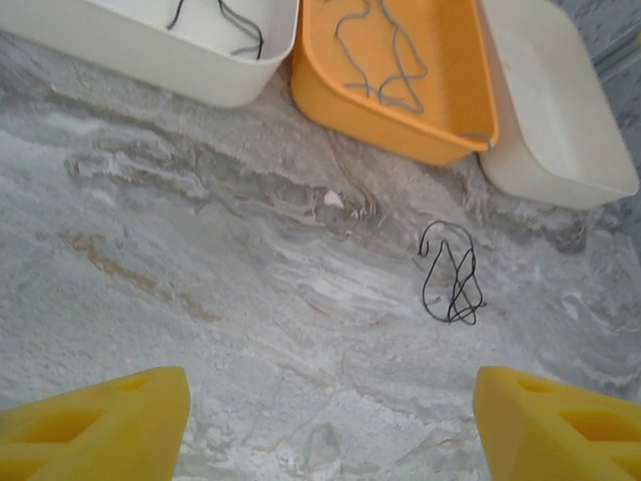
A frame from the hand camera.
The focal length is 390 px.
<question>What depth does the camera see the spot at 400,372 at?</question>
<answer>around 14.1 in</answer>
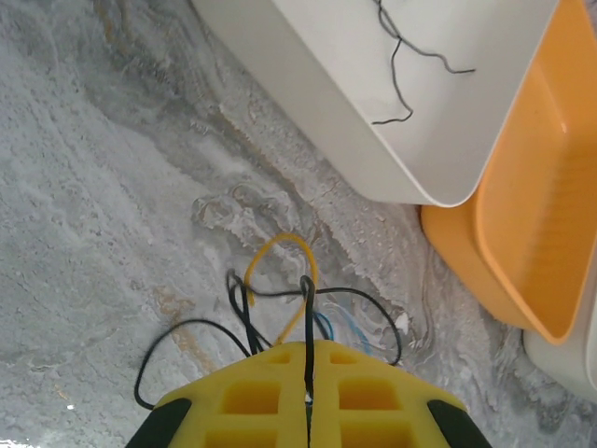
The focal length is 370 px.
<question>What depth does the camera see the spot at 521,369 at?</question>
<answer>around 19.2 in</answer>
